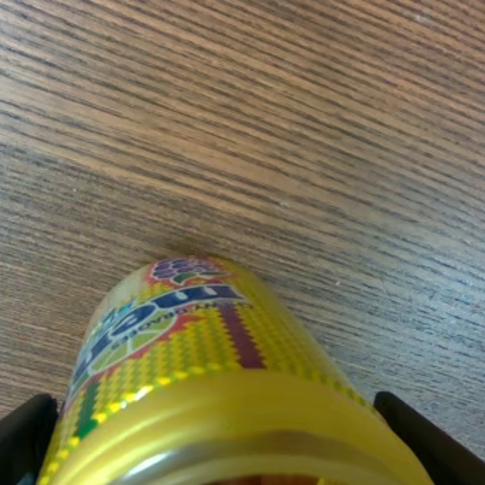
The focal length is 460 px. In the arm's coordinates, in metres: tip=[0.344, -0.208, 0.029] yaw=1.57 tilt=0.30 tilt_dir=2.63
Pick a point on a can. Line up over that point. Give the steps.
Can: pixel (213, 403)
Going straight down, the gripper lands at: (192, 346)
Gap right in the image ~ -0.004 m
Gap up in the image ~ 0.021 m (as if seen from straight overhead; perspective puts the point's pixel below the landing spot)
Image right, in the arm's axes = (cos(yaw), sin(yaw)) = (cos(1.57), sin(1.57)) = (0.001, 1.000)
Image up, in the arm's axes = (-sin(yaw), cos(yaw)) = (-1.000, 0.001)
Move = gap right * image right + gap up * image up = -0.004 * (0.001, 1.000) + 0.021 * (-1.000, 0.001) = (-0.021, -0.004) m
New position = tip + move = (0.344, -0.208) + (-0.021, -0.004) = (0.323, -0.212) m
Length of the move = sqrt((-0.021)**2 + (-0.004)**2) = 0.021 m
Already lined up (within 0.02 m)? 0.021 >= 0.02, so no
